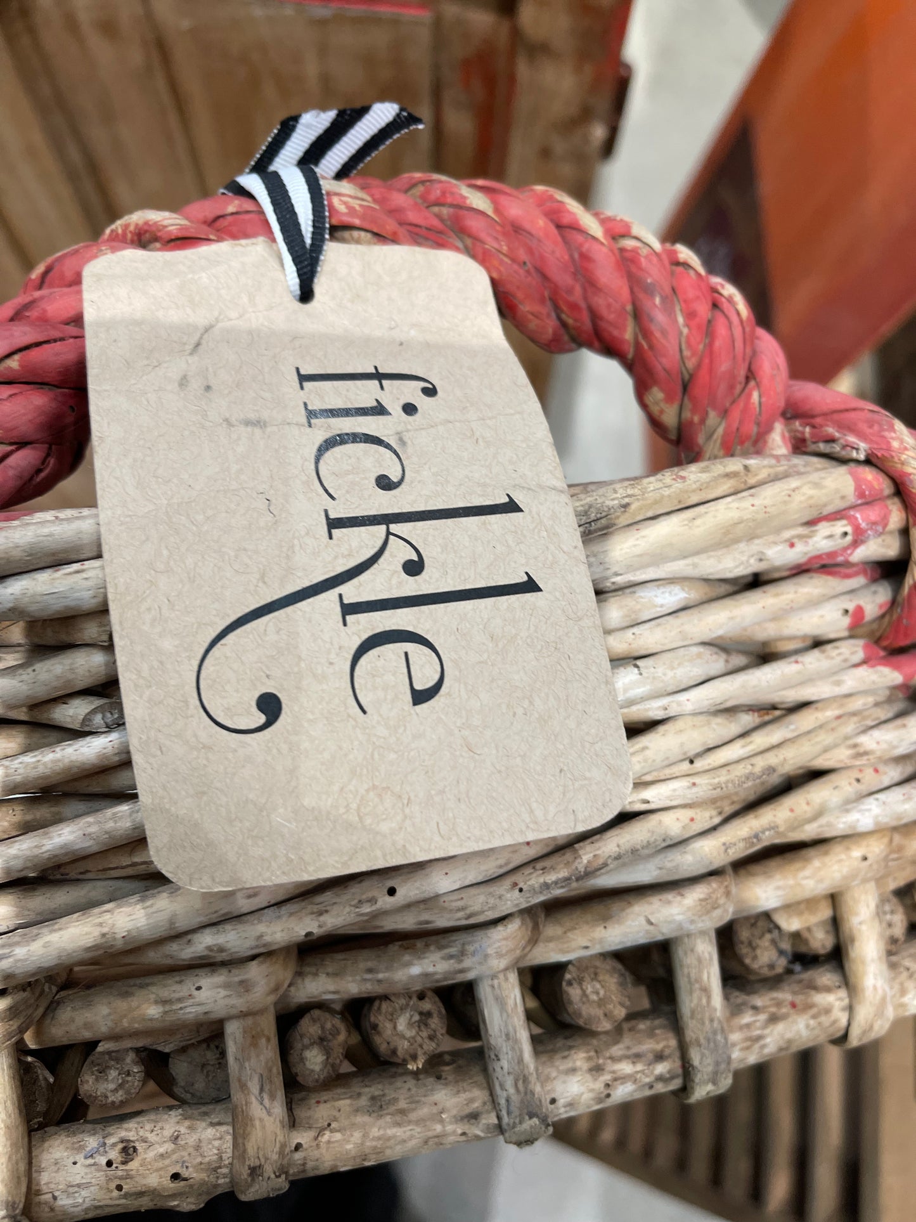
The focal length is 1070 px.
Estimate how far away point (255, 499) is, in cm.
13.3
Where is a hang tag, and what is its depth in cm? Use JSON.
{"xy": [337, 567], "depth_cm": 13.2}
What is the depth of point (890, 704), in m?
0.166
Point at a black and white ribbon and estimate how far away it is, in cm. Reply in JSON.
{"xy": [304, 175], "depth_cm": 15.5}
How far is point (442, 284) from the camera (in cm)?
15.4
